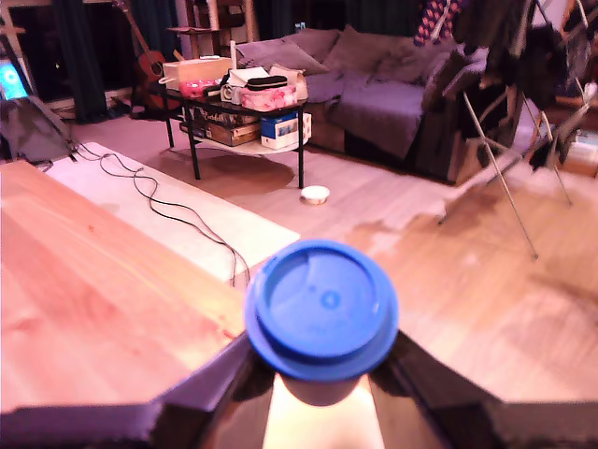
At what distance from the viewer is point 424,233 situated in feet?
6.15

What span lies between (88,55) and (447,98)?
99.84 inches

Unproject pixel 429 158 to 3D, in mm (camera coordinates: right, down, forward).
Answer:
(699, -381, 2318)

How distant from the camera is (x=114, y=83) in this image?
3.50 metres

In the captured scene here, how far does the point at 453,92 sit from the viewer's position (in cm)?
205.1

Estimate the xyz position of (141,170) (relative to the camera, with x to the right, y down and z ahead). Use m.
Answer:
(-0.935, -0.335, 2.467)

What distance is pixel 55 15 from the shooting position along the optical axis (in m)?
2.85

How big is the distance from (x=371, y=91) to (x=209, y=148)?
3.634ft

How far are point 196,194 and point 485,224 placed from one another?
4.657 ft

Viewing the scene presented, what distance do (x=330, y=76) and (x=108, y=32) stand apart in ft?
5.94

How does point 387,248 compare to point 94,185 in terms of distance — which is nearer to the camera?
point 387,248

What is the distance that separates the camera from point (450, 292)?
151.9cm

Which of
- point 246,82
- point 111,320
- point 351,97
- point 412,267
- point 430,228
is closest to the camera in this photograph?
point 111,320

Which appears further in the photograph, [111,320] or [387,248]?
[387,248]

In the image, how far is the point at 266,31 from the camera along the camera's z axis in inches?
139.03

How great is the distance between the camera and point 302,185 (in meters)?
2.27

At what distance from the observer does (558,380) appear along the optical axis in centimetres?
118.7

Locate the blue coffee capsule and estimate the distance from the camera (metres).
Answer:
(321, 307), 0.096 metres
